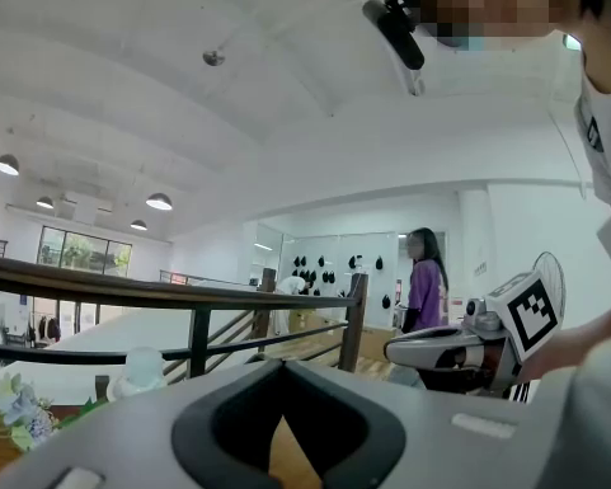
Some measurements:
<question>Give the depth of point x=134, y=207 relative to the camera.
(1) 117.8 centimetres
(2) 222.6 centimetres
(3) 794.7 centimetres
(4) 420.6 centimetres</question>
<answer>(4)</answer>
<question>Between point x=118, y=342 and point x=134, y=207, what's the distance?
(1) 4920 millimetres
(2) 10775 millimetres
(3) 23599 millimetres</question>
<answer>(1)</answer>
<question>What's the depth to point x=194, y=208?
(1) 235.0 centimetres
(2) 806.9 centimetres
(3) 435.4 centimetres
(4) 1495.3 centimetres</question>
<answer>(3)</answer>
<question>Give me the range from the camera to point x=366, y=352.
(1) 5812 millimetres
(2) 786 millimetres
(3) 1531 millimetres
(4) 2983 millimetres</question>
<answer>(4)</answer>
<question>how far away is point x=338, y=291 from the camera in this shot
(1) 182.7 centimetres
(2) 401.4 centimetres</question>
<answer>(2)</answer>
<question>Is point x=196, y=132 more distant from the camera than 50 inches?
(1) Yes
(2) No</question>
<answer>(1)</answer>
